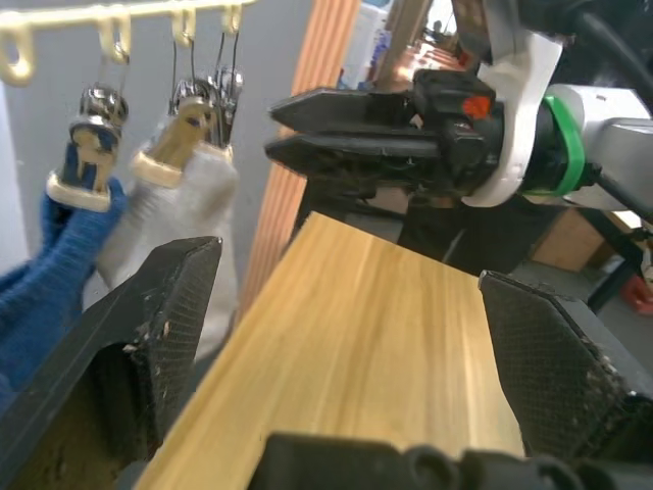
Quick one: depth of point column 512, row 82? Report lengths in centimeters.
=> 16.7 cm
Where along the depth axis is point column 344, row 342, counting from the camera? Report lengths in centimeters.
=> 40.7 cm
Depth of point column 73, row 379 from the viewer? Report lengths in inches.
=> 2.1 in
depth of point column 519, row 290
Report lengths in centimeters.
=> 9.0 cm
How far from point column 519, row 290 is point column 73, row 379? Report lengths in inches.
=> 3.4 in
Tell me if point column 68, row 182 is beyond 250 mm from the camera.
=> No
